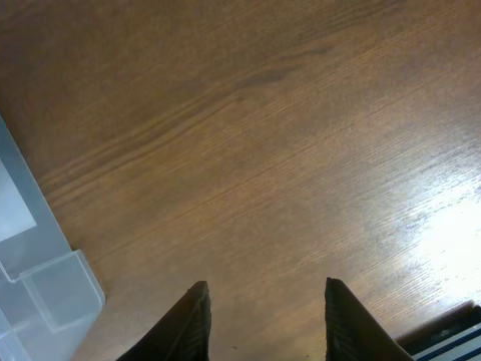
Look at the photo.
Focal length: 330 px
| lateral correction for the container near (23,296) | left |
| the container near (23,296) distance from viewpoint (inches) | 13.8 |
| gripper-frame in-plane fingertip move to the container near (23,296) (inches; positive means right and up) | [-10.2, -7.5] |
